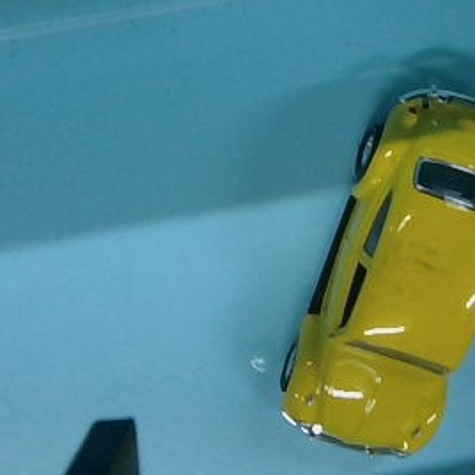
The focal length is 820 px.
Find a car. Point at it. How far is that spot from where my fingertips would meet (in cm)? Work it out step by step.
Where the fingertips would meet: pixel (383, 433), depth: about 16.0 cm
Car: pixel (412, 268), depth: about 21.2 cm
Forward = object depth - fingertip depth = 21.2 - 16.0 = 5.2 cm
Right of the fingertips: about 1.1 cm
Down from the fingertips: about -2.4 cm
Distance = sqrt(forward^2 + right^2 + down^2) = sqrt(5.2^2 + 1.1^2 + (-2.4)^2) = 5.8 cm
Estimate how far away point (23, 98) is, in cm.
23.7
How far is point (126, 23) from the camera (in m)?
0.237
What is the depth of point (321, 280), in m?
0.246
